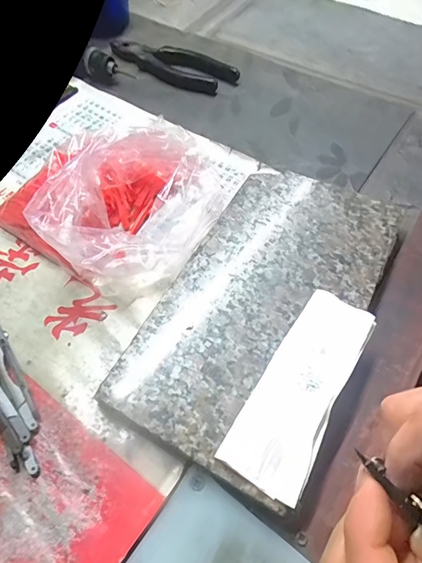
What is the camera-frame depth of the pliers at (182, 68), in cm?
46.3
